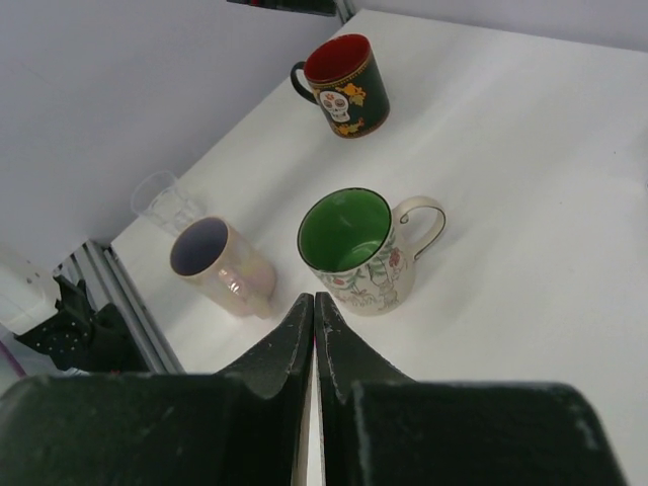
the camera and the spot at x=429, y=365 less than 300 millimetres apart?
no

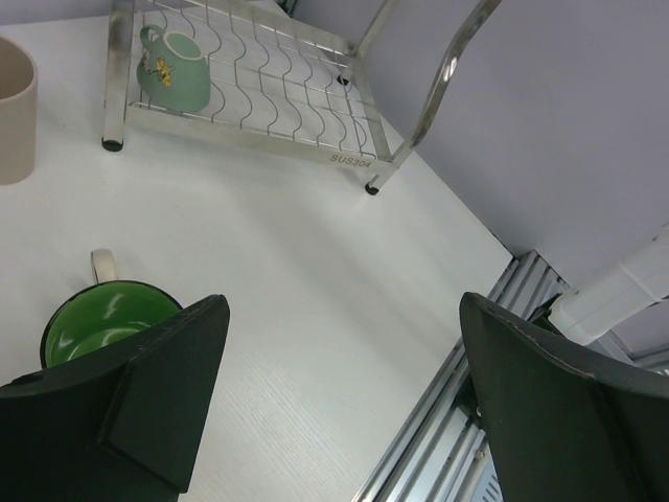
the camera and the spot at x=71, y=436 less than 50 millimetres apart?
no

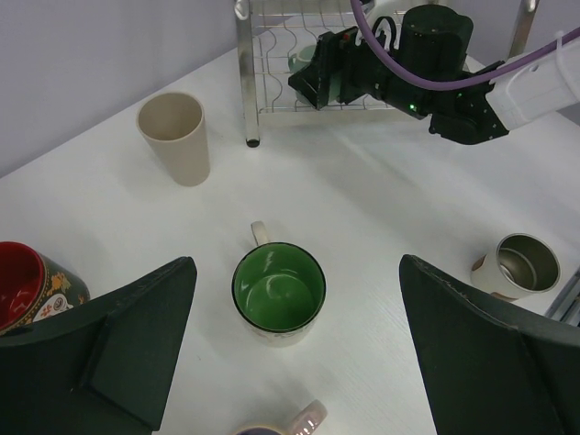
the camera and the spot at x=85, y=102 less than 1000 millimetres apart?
yes

